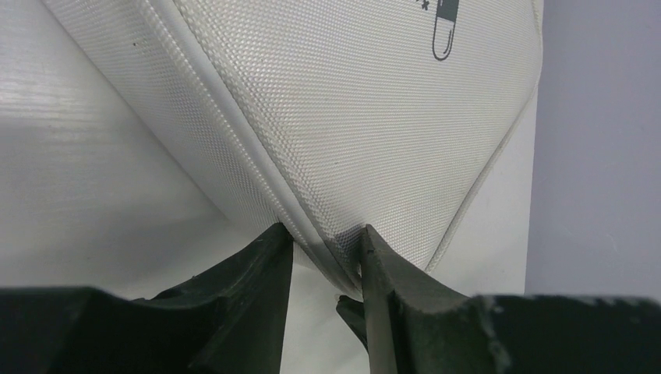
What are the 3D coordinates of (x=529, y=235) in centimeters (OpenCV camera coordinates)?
(37.6, 8.6, 64.9)

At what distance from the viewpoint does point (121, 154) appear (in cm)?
15.5

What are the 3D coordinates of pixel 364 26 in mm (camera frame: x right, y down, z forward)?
(12, -69, 140)

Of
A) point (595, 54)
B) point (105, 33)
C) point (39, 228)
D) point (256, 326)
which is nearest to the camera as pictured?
point (256, 326)

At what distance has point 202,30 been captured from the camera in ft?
0.315

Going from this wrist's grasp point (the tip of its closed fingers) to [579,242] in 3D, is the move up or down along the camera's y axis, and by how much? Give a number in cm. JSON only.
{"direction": "down", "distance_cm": 7.5}

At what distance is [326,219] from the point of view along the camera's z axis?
0.129 meters

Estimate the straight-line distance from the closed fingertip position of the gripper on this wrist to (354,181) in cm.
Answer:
2.6

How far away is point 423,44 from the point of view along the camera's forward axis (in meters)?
0.169

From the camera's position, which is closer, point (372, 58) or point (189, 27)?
point (189, 27)

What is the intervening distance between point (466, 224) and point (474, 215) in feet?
0.075

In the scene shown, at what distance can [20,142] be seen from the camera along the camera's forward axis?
0.130 m

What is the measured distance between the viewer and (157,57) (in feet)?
0.335

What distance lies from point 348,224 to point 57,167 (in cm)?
12.3

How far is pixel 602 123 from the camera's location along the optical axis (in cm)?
55.1

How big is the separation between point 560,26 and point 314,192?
2.183 ft

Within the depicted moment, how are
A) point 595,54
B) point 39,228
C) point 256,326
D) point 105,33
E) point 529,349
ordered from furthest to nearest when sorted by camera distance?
point 595,54
point 39,228
point 105,33
point 256,326
point 529,349

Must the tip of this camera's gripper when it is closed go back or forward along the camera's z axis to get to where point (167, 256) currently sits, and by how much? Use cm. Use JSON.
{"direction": "forward", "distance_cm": 2.4}

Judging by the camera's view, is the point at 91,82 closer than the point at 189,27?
No

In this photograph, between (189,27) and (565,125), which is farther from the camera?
(565,125)

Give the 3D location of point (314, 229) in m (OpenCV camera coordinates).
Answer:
(-0.008, 0.014, 0.127)

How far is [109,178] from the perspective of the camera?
152 millimetres

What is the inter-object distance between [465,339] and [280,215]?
0.317 feet

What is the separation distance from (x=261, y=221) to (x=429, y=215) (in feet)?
0.292

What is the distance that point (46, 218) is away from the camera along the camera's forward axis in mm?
138

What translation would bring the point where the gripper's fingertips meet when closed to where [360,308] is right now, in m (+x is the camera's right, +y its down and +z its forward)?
(0.018, 0.048, 0.034)

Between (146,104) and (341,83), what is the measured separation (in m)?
0.076
